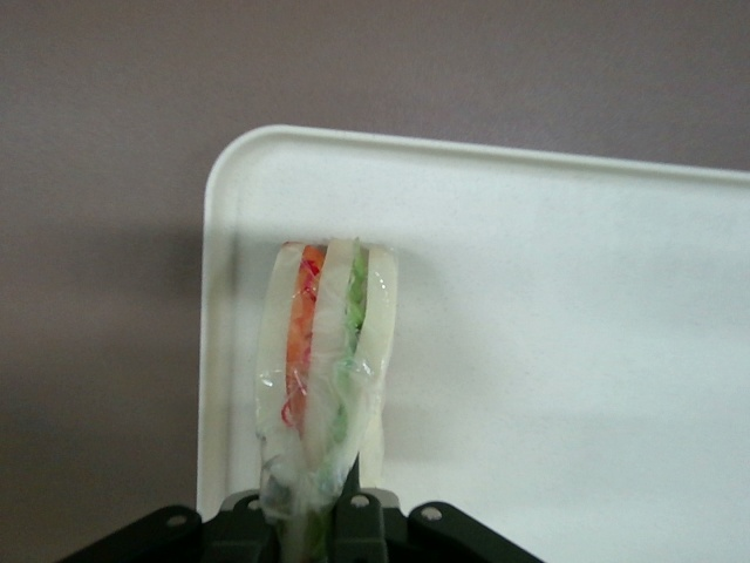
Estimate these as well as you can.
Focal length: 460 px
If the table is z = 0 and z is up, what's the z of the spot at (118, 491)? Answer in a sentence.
Its height is 0.0 inches.
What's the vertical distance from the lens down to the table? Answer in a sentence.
It's 8.6 inches up.
